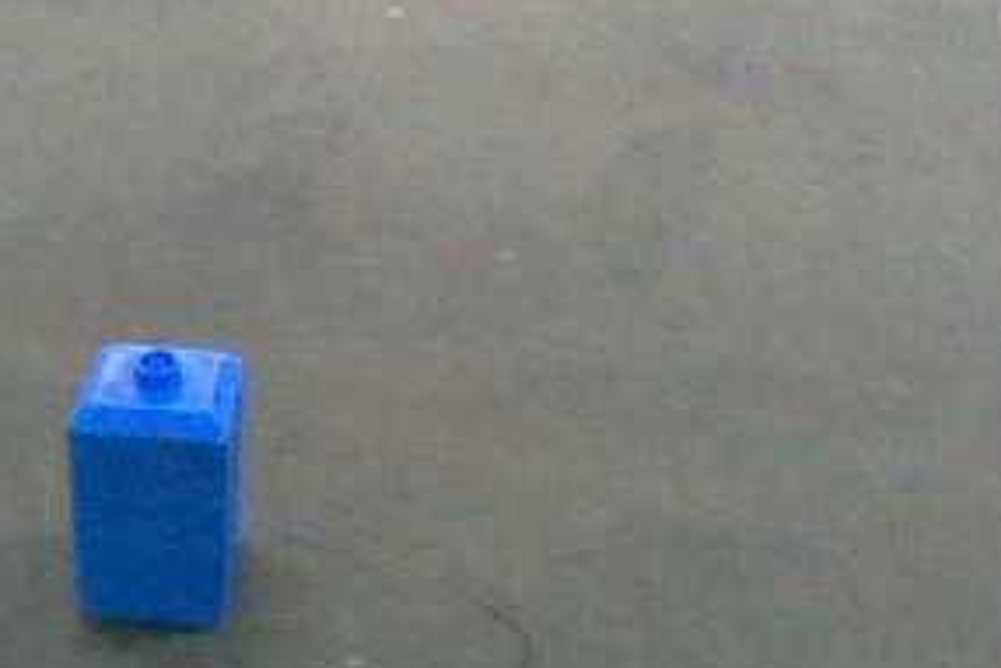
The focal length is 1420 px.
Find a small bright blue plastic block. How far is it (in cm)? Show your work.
Location: (155, 424)
Edges: (73, 483), (241, 488)
Span in pixels = √((241 - 73)² + (488 - 483)²) = 168 px
Actual span ≈ 4.8 cm
Depth = focal length · actual span / span in pixels = 1420 · 4.8 / 168 = 40.6 cm
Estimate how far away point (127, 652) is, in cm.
41.3
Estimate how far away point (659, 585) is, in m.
0.450
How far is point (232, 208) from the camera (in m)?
0.703
